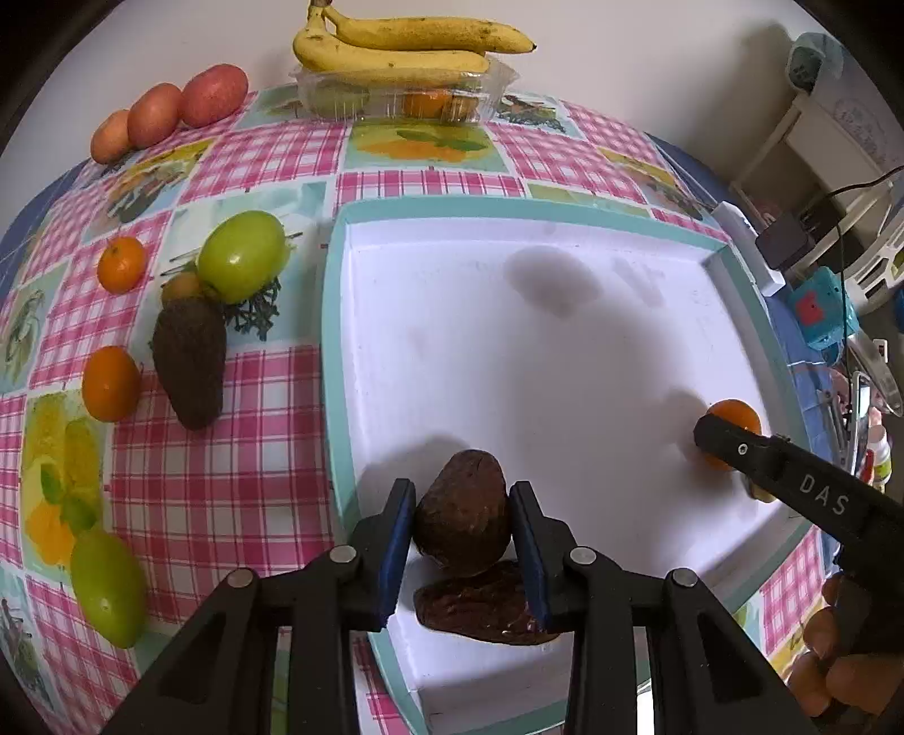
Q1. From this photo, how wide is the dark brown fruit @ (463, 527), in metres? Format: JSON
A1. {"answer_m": 0.030}

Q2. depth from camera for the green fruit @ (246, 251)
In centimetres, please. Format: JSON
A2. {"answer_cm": 12.1}

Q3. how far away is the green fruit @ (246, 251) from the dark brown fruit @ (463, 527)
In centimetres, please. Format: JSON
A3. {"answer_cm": 14.0}

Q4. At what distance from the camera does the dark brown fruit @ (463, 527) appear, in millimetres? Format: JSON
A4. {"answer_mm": 96}

